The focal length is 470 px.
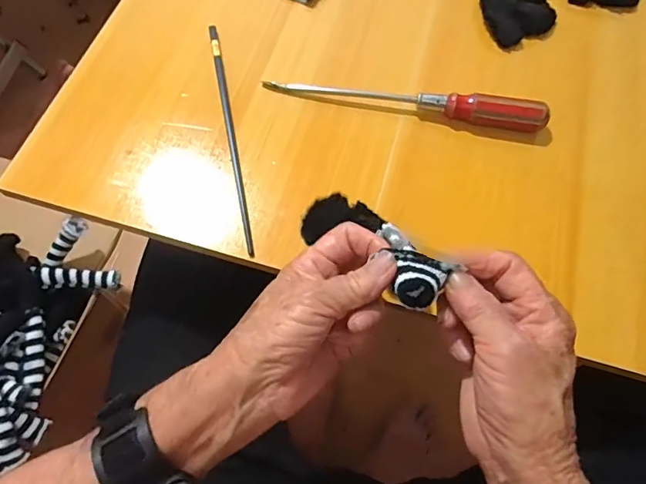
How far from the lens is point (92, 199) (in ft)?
1.22

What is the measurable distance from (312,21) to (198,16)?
11.1 cm

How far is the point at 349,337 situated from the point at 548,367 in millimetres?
111

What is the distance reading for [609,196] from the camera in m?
0.39

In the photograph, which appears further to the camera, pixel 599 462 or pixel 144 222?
pixel 599 462

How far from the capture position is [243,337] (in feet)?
0.84

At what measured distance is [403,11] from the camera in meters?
0.47

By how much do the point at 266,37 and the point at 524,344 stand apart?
363 mm

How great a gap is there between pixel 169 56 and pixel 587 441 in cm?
52.2

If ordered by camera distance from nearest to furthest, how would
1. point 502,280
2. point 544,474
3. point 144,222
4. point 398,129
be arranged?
point 544,474
point 502,280
point 144,222
point 398,129

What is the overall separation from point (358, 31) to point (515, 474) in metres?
0.39

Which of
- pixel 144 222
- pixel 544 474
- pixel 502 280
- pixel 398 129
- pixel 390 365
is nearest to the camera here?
pixel 544 474

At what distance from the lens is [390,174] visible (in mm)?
391

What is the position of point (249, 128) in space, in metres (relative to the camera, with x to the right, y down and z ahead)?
(-0.064, -0.098, 0.407)

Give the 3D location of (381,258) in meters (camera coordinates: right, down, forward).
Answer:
(0.035, 0.010, 0.282)

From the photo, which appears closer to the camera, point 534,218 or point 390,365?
point 534,218

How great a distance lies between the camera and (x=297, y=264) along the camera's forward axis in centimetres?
29.5

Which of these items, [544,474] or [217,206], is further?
[217,206]

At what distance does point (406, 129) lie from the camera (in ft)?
1.35

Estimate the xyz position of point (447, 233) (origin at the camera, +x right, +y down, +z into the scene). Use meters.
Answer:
(0.098, -0.007, 0.369)

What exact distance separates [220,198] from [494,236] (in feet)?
0.72

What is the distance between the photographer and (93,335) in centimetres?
59.1

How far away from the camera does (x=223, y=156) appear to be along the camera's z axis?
0.39 m
